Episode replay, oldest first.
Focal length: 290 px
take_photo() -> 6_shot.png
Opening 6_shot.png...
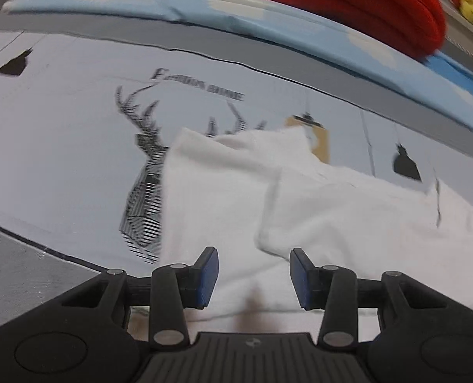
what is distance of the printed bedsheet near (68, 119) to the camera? 298 mm
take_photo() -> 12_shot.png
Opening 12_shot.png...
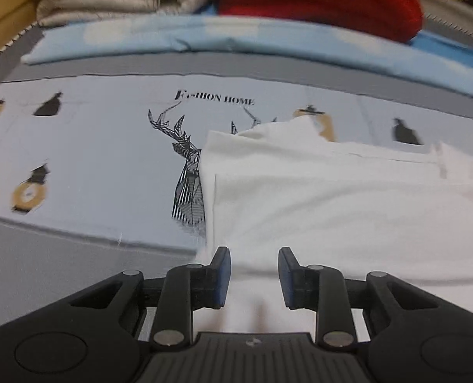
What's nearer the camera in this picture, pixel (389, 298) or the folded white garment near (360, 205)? pixel (389, 298)
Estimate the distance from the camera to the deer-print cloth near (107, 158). 363 mm
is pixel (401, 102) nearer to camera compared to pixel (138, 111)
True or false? false
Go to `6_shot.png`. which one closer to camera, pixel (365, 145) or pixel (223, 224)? pixel (223, 224)
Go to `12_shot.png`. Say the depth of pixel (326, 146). 378 mm
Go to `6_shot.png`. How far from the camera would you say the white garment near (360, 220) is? 307 mm
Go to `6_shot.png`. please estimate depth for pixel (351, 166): 357 mm
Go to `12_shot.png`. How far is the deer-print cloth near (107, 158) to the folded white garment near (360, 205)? 331 mm
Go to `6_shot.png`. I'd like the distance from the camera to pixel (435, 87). 529 mm
